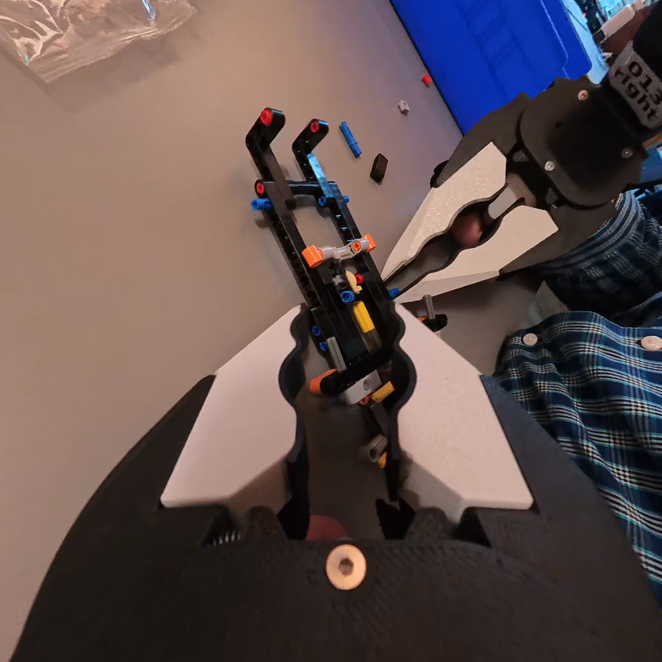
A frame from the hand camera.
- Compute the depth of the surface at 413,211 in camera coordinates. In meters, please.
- 0.259 m
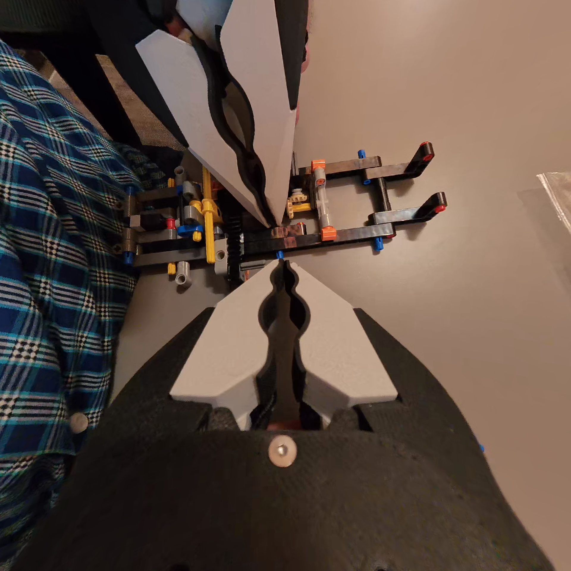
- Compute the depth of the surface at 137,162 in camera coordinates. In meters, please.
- 0.264 m
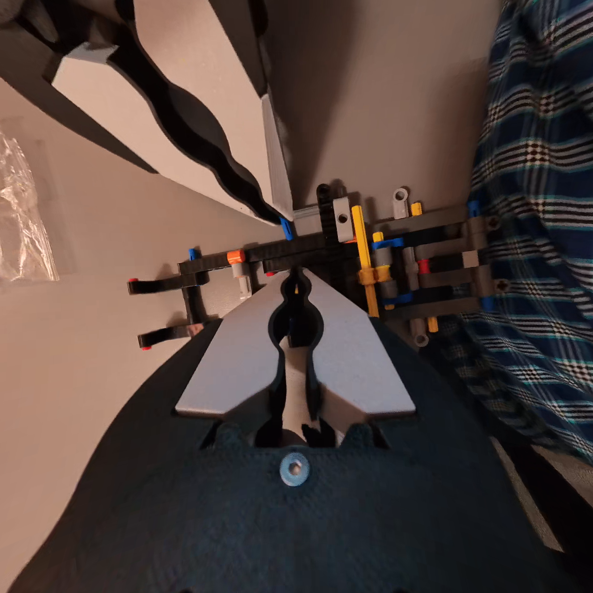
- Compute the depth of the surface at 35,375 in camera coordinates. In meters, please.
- 0.200 m
